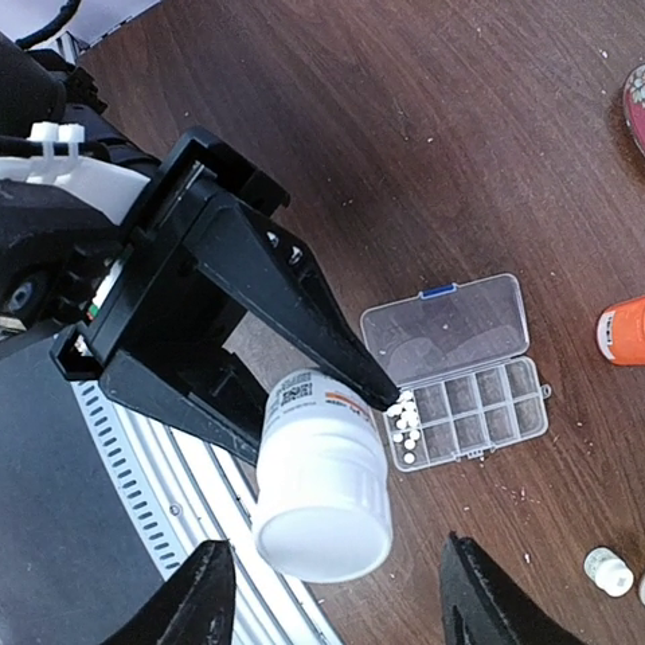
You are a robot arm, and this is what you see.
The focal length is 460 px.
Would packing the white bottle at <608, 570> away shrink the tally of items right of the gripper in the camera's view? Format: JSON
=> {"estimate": "yes"}
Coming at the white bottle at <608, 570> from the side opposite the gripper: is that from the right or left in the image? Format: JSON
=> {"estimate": "right"}
